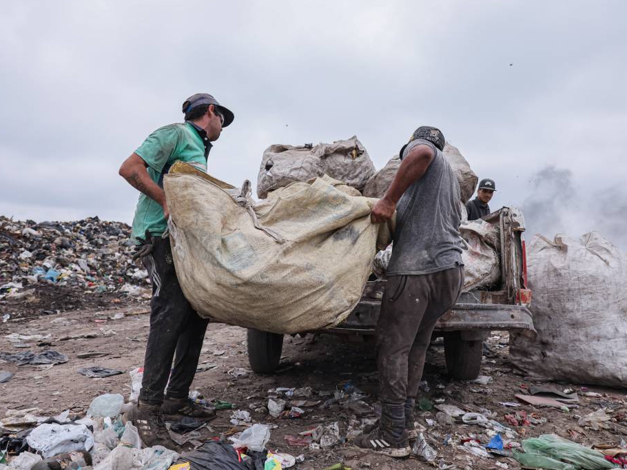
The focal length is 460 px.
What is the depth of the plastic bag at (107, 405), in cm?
284.7
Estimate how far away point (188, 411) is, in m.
2.850
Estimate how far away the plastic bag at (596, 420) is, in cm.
317.0
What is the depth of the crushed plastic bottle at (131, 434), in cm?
243.2
